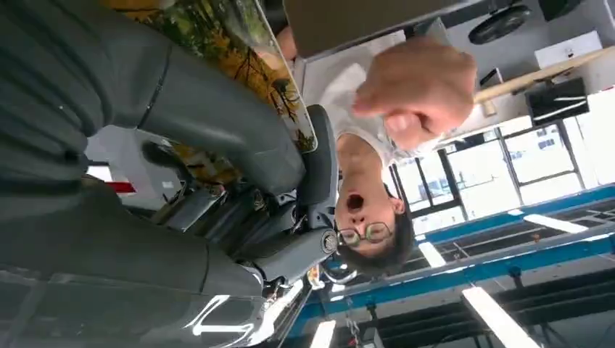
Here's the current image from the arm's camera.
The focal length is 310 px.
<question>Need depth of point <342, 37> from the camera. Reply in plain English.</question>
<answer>From the viewpoint of this photo, point <342, 37> is 22 cm away.</answer>
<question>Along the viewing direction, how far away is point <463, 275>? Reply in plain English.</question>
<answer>From the viewpoint of this photo, point <463, 275> is 409 cm away.</answer>
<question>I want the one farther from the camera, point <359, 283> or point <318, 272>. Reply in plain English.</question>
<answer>Comparing how far point <359, 283> and point <318, 272> are from the camera, the farther is point <359, 283>.</answer>
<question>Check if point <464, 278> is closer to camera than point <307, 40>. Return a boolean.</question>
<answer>False</answer>
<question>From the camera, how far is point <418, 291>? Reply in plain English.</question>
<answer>The camera's distance to point <418, 291> comes out to 413 cm.</answer>
